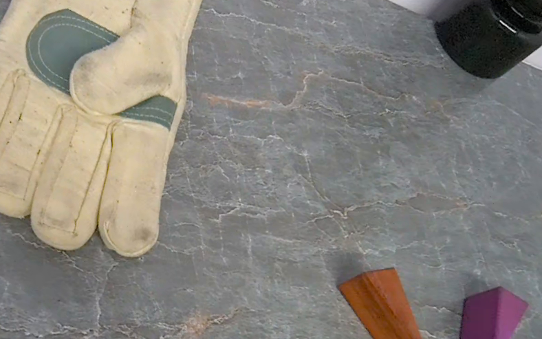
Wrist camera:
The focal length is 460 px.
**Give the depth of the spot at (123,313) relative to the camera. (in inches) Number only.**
10.0

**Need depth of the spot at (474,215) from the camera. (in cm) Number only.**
45.2

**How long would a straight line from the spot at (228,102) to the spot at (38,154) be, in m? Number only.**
0.158

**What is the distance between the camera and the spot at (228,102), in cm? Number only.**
37.6

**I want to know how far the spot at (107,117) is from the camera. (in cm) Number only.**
30.1

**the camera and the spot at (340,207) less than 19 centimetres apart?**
No.

